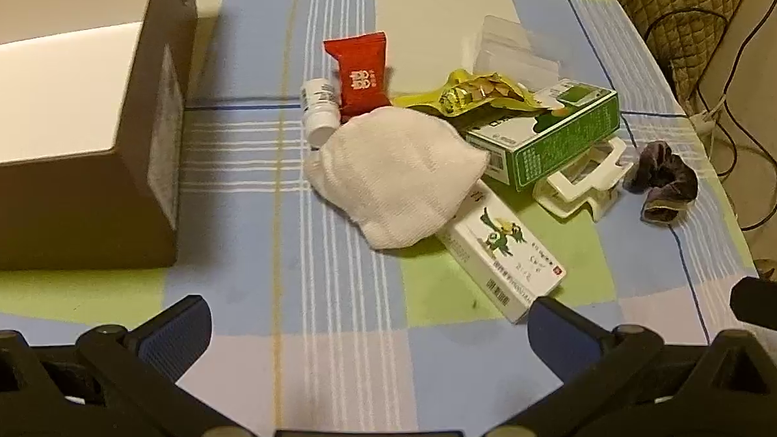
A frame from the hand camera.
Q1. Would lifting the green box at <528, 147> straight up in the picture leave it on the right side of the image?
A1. Yes

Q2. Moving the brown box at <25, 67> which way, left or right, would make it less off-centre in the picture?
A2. Right

